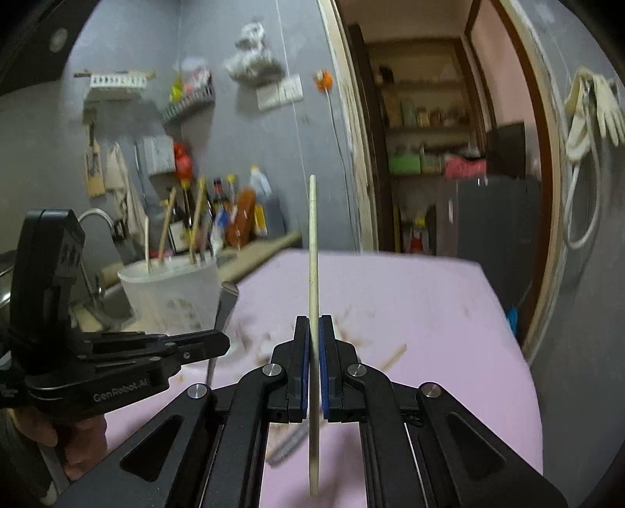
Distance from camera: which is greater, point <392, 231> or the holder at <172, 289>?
Point <392, 231>

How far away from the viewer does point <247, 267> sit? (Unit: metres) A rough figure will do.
Roughly 0.59 metres

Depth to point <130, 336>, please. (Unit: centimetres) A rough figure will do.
Roughly 14 centimetres

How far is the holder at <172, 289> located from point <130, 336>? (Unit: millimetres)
Roughly 88 millimetres

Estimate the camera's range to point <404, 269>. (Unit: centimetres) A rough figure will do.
Roughly 43 centimetres

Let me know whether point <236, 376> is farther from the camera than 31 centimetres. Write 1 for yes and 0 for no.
0

